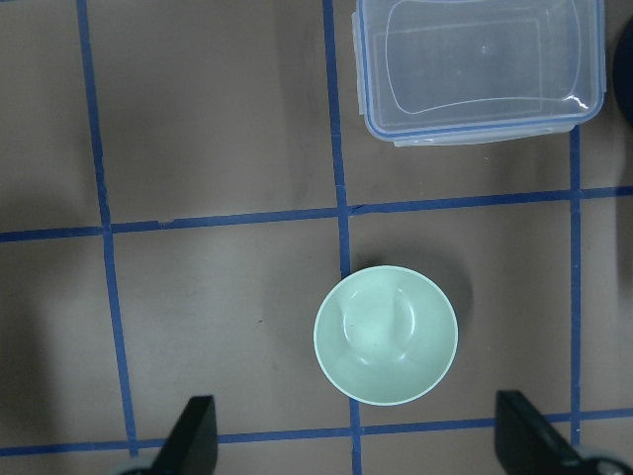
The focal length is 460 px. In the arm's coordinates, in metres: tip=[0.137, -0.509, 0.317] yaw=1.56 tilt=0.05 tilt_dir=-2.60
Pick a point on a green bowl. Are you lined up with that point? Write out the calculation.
Green bowl: pixel (386, 326)
Going straight down, the gripper lands at: (339, 284)
Gap right in the image ≈ 0.049 m
Gap up in the image ≈ -0.052 m
Image right, in the arm's axes = (cos(yaw), sin(yaw)) = (cos(1.56), sin(1.56)) = (0.011, 1.000)
Image up, in the arm's axes = (-sin(yaw), cos(yaw)) = (-1.000, 0.011)
Move = gap right × image right + gap up × image up = 0.049 × (0.011, 1.000) + (-0.052) × (-1.000, 0.011) = (0.053, 0.048) m
Target = tip + move = (0.137, -0.509) + (0.053, 0.048) = (0.190, -0.461) m
Length of the move = √(0.053² + 0.048²) = 0.072 m
Lined up (within 0.02 m)? 0.072 ≥ 0.02, so no
